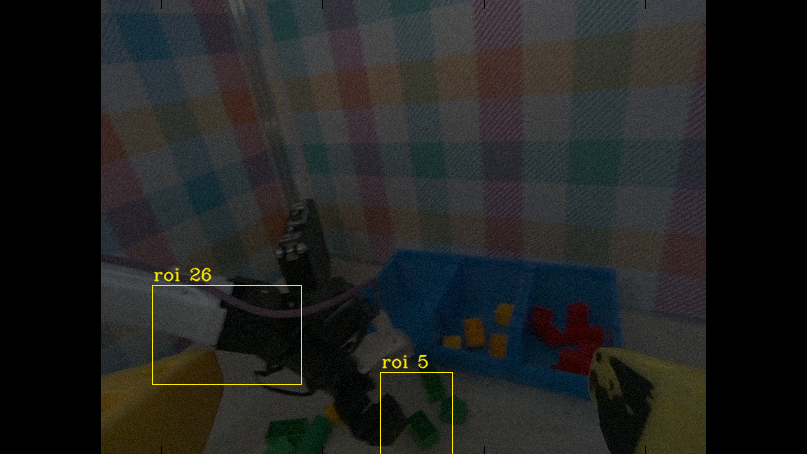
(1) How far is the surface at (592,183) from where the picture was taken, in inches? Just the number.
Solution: 28.2
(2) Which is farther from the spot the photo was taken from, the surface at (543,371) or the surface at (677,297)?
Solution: surface at (677,297)
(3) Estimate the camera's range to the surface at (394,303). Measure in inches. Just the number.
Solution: 34.4
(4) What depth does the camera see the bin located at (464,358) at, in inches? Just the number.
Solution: 25.1
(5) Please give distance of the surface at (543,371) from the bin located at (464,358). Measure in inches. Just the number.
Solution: 5.1
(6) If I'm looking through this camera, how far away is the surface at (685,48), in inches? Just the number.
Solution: 22.3
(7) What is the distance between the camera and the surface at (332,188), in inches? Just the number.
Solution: 42.1
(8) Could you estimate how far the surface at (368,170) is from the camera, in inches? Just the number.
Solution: 38.3
